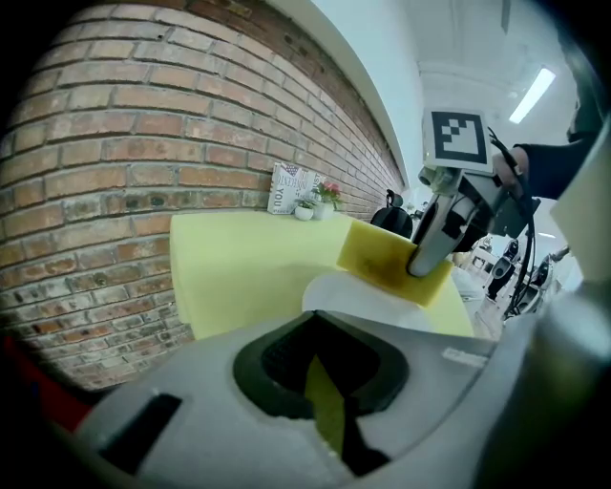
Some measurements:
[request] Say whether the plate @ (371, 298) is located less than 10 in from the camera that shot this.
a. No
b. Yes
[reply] b
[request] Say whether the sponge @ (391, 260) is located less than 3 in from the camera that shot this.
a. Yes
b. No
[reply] b
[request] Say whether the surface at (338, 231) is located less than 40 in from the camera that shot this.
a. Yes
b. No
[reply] a
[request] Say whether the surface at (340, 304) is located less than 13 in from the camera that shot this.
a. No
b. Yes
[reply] b
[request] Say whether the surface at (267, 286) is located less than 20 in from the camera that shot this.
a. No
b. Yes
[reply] b
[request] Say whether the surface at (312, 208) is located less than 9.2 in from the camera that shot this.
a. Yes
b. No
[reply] b
